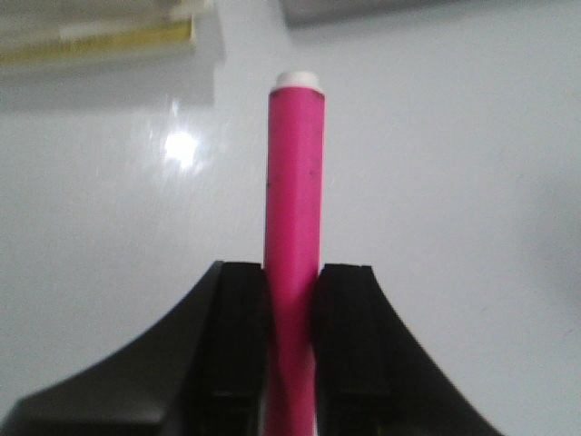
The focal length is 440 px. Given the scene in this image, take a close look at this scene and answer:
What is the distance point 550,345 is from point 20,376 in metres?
0.297

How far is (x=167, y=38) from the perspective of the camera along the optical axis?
28.5 centimetres

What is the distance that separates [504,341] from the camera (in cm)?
25.9

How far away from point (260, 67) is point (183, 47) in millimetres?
51

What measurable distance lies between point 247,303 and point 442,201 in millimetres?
212

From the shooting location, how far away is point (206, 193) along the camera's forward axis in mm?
276

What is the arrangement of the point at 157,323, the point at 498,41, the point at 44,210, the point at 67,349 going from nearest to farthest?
the point at 157,323 < the point at 67,349 < the point at 44,210 < the point at 498,41

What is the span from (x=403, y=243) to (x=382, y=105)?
94mm

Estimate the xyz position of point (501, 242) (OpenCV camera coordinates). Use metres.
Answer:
(0.130, 0.027, 0.276)

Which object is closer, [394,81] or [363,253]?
[363,253]

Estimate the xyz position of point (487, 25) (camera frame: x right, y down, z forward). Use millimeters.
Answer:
(140, -122, 319)

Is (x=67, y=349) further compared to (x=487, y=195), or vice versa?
(x=487, y=195)

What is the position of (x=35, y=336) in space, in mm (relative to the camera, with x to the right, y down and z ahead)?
(-141, 77, 248)

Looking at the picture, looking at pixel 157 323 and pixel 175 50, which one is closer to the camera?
pixel 157 323

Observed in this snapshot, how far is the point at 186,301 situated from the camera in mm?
95

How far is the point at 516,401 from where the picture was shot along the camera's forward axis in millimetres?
250

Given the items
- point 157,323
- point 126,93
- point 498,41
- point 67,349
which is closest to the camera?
point 157,323

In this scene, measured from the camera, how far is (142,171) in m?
0.278

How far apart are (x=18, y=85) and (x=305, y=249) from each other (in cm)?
26.5

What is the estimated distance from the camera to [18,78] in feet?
0.946

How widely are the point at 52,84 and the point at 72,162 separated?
0.055 meters

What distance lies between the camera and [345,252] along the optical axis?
0.886ft

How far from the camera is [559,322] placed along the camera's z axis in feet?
0.866
